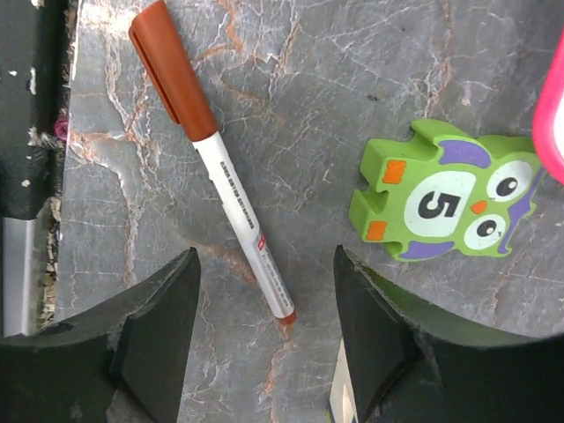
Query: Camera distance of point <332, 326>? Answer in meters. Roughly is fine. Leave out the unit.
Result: 0.20
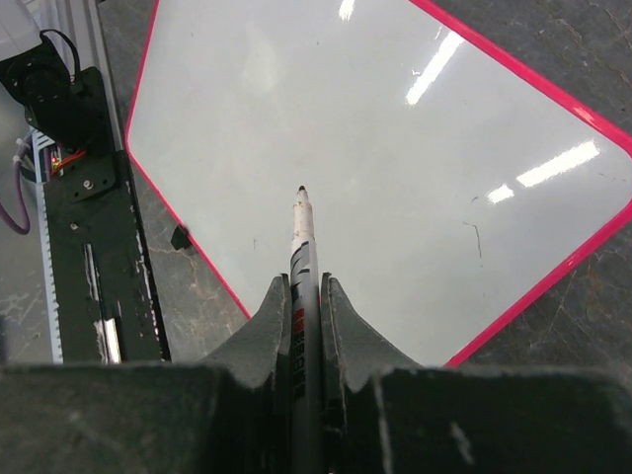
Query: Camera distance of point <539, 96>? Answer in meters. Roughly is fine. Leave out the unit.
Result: 0.21
